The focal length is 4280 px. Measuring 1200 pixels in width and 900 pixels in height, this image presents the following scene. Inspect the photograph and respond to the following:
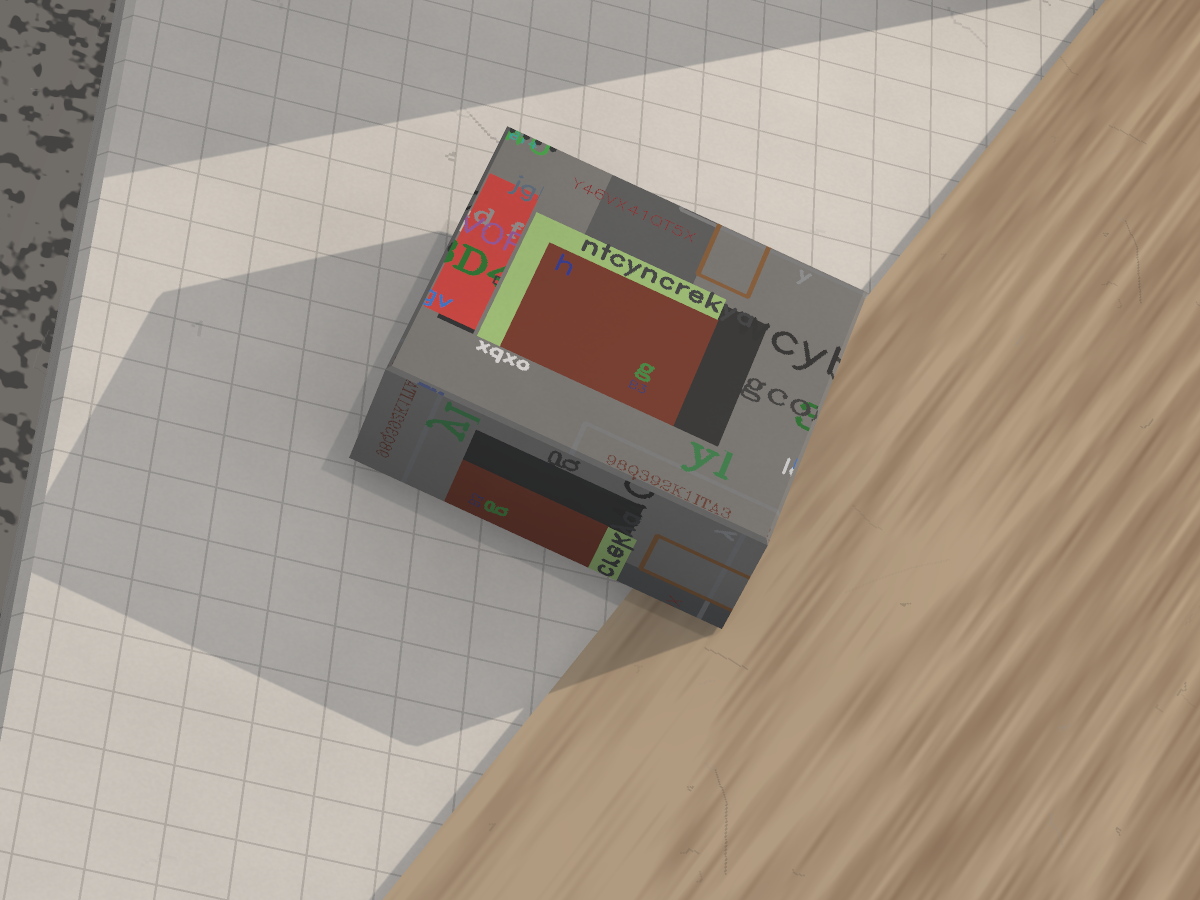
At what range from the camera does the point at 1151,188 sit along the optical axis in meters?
0.924

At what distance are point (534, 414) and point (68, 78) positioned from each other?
3.585 feet

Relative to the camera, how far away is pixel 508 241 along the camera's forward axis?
0.819 metres

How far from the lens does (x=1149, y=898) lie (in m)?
0.805

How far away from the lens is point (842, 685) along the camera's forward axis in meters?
0.814

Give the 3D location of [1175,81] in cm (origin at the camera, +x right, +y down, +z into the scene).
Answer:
(12.8, -8.2, 94.8)

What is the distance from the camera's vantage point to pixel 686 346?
0.816 metres

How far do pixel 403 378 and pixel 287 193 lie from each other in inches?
3.00

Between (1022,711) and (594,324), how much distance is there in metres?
0.111

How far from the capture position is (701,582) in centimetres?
80.5

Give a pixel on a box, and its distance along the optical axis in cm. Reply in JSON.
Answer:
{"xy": [611, 378], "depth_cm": 80.5}

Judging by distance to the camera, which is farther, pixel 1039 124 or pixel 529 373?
pixel 1039 124

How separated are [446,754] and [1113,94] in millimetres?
251

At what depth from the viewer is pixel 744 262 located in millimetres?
834

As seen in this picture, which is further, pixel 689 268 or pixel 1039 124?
pixel 1039 124

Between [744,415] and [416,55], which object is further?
[416,55]

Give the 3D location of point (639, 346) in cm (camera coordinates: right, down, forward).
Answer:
(0.7, -2.0, 81.2)

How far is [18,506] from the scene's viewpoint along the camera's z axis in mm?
1705
